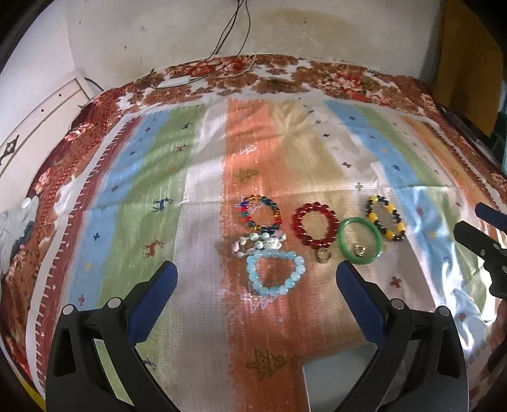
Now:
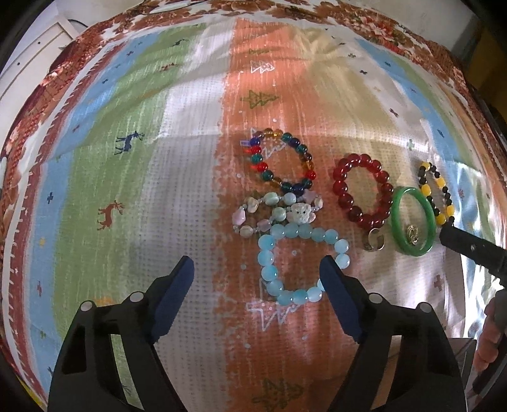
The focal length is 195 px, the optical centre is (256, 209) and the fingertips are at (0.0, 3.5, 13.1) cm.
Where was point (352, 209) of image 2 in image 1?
[305, 238]
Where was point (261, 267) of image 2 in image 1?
[248, 274]
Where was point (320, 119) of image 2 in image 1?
[286, 184]
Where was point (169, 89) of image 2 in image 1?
[186, 168]
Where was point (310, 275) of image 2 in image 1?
[280, 279]
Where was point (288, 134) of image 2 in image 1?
[264, 197]
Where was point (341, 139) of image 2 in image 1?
[300, 195]
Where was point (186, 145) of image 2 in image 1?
[201, 208]
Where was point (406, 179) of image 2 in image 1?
[353, 212]
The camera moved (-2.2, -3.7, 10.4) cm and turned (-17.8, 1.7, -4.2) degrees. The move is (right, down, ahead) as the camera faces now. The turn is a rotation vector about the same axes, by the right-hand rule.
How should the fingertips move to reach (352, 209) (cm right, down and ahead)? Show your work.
In image 1: (305, 238)
Lens distortion: too large to triangulate
Depth by eye ≈ 14.8 cm
Right of the camera ≈ 7.9 cm
Down from the camera ≈ 0.0 cm
Offset = (right, down, depth) - fingertips = (7.9, 0.0, 14.8) - (0.0, 3.5, 13.1) = (7.9, -3.5, 1.7) cm
Would the fingertips close on that exact spot? no
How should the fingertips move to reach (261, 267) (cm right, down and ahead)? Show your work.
In image 1: (248, 274)
Lens distortion: small
Corrected for the turn = (248, 274) rotated by (17.8, -1.7, 4.2) degrees = (240, 210)
Disparity in y = 210 - 267 = -57 px
Pixels from centre = 210 - 209 = 1 px
Depth = (focal length * move down - pixels from centre * move ahead) / disparity = (195 * (-3.7) - 1 * 10.4) / (-57) = (-721.5 - 10.4) / (-57) = -731.9 / (-57) = 12.8 cm
Right of the camera = (x - centre x) * depth / focal length = (261 - 256) * 12.8 / 195 = 0.3 cm
Down from the camera = (y - centre y) * depth / focal length = (267 - 209) * 12.8 / 195 = 3.8 cm
Offset = (right, down, depth) - fingertips = (0.3, 3.8, 12.8) - (0.0, 3.5, 13.1) = (0.3, 0.3, -0.3) cm
Would the fingertips close on that exact spot? yes
